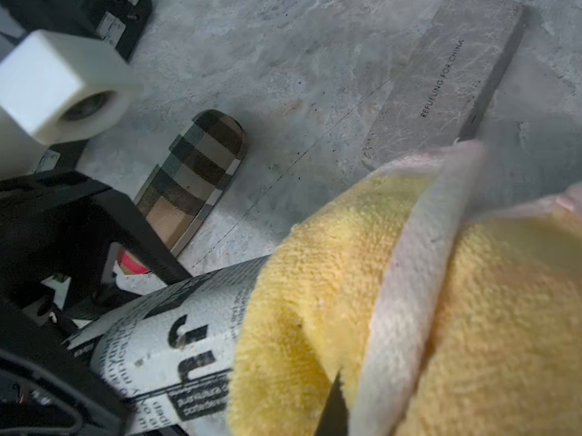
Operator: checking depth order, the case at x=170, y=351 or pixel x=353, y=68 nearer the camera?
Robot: case at x=170, y=351
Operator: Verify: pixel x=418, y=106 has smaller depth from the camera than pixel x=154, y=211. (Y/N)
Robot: Y
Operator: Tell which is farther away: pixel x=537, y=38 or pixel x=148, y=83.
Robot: pixel x=148, y=83
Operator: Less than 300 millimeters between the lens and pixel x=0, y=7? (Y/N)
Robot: Y
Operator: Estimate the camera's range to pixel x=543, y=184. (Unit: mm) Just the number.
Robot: 223
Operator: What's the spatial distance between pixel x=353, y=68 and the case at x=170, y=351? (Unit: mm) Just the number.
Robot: 284
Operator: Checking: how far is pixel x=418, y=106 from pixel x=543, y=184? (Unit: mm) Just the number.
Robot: 110
